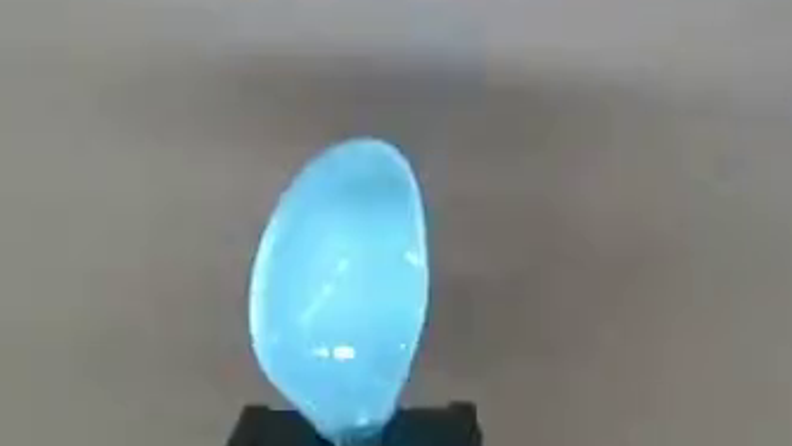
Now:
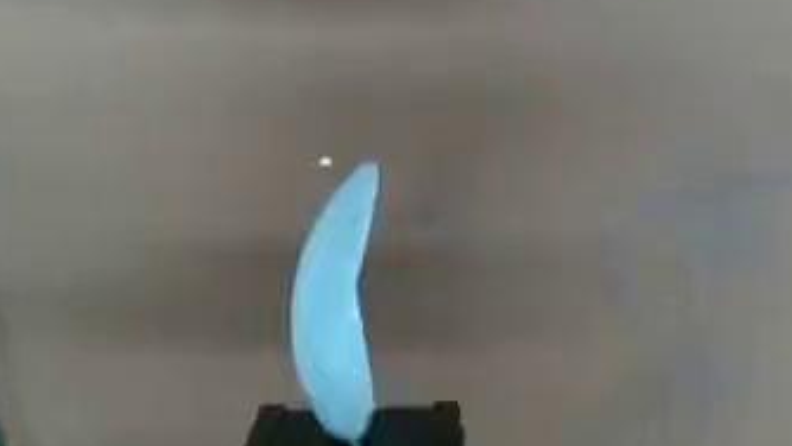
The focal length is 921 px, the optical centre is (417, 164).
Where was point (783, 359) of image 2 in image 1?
[476, 173]
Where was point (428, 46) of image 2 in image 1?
out of view
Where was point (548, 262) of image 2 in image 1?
[303, 77]
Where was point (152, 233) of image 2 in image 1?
[28, 29]
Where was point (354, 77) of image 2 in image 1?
out of view
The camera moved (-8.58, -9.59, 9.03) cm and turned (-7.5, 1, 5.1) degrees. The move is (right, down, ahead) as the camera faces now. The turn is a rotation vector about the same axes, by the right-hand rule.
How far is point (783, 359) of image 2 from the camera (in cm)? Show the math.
In image 1: (476, 173)
Lens distortion: small
Corrected for the turn = (476, 173) rotated by (7.5, -1, -5.1) degrees = (455, 47)
Parallax in x = 455 - 783 = -328 px
Pixels from centre = 455 - 417 = 38 px
Depth = (focal length × move right - pixels from centre × move ahead) / parallax = (921 × (-8.58) - 38 × 9.03) / (-328) = (-7902.18 - 343.14) / (-328) = -8245.32 / (-328) = 25.1 cm
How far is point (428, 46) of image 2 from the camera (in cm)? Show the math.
In image 1: out of view, so can't triangulate
Depth by eye ≈ 21.8 cm
